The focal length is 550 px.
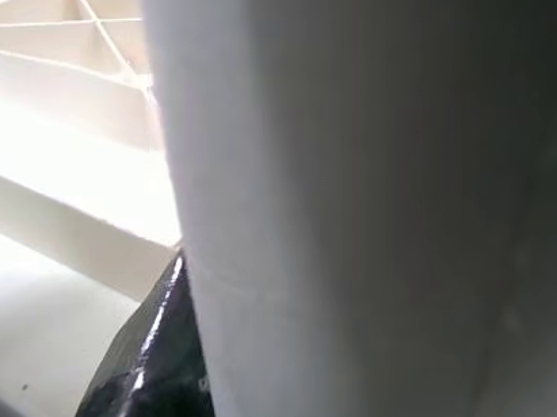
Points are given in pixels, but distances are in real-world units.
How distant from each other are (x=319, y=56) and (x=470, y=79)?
13 millimetres

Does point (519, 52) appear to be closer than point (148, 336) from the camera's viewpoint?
Yes

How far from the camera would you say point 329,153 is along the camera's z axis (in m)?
0.051

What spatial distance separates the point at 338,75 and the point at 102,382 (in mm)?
43

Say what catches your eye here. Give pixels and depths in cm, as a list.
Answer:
- leg (431, 186): 4.9 cm

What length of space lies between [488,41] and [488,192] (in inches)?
0.54

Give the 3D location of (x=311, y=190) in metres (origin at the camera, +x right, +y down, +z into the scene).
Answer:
(0.003, -0.002, 0.054)

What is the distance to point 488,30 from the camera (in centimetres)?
4.2

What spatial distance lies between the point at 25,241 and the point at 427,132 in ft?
0.747

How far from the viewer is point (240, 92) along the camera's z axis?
5.3cm

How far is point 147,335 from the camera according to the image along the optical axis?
0.065m

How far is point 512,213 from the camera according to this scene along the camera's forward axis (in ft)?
0.161

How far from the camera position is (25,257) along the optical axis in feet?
0.772

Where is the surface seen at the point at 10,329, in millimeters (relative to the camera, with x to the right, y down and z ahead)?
(-93, 42, 201)

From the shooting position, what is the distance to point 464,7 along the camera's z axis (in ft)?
0.137

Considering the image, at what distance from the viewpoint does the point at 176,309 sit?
6.6cm
